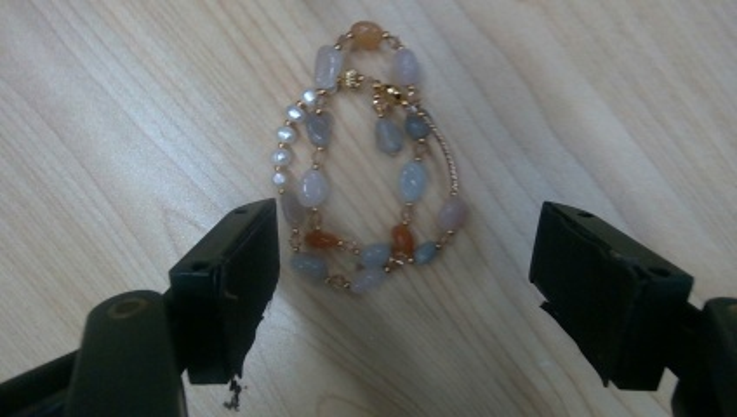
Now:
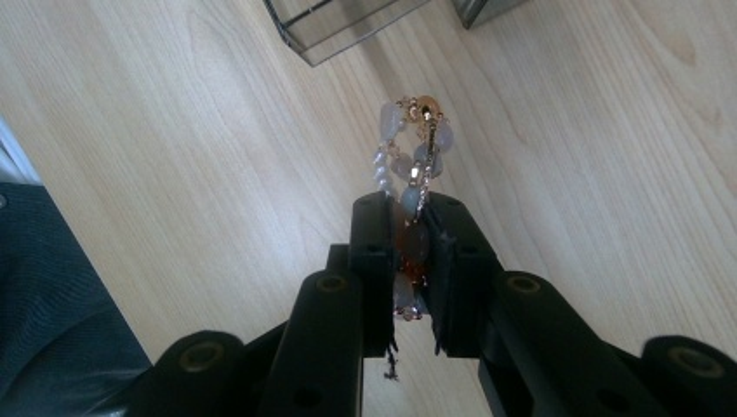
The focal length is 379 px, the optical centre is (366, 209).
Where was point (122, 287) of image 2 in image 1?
out of view
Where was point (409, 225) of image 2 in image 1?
moved
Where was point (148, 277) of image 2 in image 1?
out of view
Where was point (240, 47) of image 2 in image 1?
out of view
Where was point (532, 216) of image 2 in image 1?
[566, 119]
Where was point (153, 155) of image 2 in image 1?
out of view
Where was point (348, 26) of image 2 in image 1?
out of view
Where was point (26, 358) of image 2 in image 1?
out of view
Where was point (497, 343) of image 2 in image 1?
on the gripper
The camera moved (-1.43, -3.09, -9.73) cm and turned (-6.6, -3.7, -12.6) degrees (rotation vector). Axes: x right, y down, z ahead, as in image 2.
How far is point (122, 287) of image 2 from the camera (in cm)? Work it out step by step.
In image 1: out of view, so can't triangulate
Estimated depth ~ 22.4 cm
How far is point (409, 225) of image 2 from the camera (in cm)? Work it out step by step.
In image 1: it moved, so can't triangulate
Estimated depth ~ 10.3 cm
